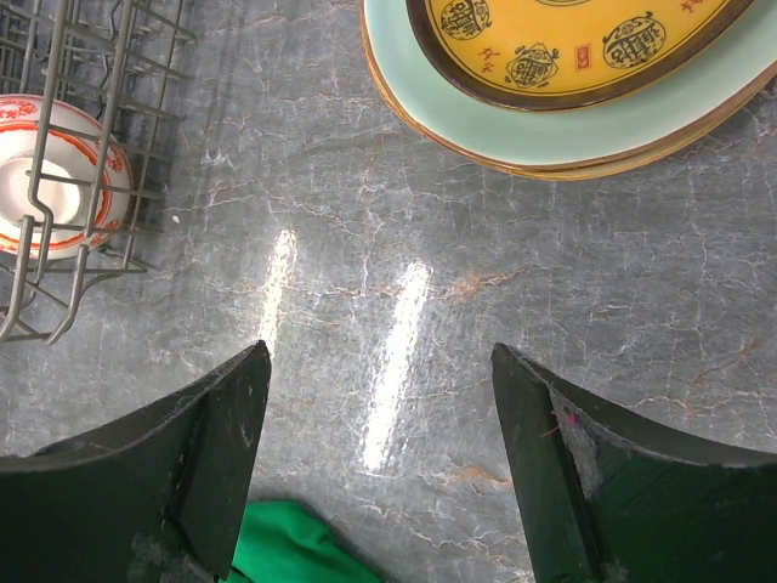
<question>What advance is still needed to bring the fingertips level with the mint-green plate near (503, 136), in millimeters?</question>
<answer>106 mm</answer>
<question>How far to go forward till I'm level with the bowl near (71, 154), in millimeters?</question>
<answer>195 mm</answer>
<question>How far laterally do the gripper fingers have to travel to be aligned with the yellow-patterned plate near (538, 55), in millimeters?</question>
<answer>70 mm to the right</answer>
<question>Relative to the gripper, is the bowl near (71, 154) on the left? Write 1 for yes and 0 for no.</question>
<answer>1</answer>
<question>how far in front of the tool tip is the yellow-patterned plate near (538, 55), along the approach
[millimeters]</question>
<answer>133 mm</answer>
<question>left shift needed to align gripper with the mint-green plate near (503, 136)? Write 1 for yes and 0 for no.</question>
<answer>0</answer>
